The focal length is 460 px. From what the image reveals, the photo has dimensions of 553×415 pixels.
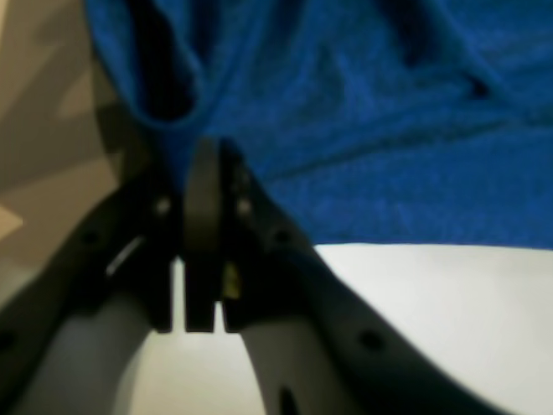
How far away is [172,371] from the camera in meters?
0.137

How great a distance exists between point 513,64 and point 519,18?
20mm

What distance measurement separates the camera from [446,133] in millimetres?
174

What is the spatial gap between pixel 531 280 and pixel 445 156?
0.259 ft

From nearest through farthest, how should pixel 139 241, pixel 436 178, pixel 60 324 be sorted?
pixel 60 324, pixel 139 241, pixel 436 178

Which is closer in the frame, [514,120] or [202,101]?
[202,101]

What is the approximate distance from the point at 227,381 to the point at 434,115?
11.5 centimetres

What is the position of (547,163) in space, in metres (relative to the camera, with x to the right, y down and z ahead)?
(0.104, -0.018, 0.199)

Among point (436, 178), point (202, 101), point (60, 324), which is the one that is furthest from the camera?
point (436, 178)

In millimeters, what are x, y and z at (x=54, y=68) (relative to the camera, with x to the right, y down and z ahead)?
(-60, -38, 113)

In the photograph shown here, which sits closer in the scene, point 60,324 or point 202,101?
point 60,324

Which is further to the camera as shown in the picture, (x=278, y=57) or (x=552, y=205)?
(x=552, y=205)

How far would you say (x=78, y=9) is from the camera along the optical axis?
115 mm

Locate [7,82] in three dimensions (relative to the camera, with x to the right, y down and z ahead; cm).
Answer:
(-7.0, -3.3, 10.7)

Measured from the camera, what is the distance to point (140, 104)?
120 mm

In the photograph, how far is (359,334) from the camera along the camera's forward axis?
6.9 cm

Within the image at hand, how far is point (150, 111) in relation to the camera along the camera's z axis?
0.398ft

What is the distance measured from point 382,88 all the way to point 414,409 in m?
0.120

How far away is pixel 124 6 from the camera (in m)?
0.117

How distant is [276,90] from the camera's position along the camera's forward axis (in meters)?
0.141

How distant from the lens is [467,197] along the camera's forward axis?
0.183 meters

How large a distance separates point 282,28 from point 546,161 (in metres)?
0.123
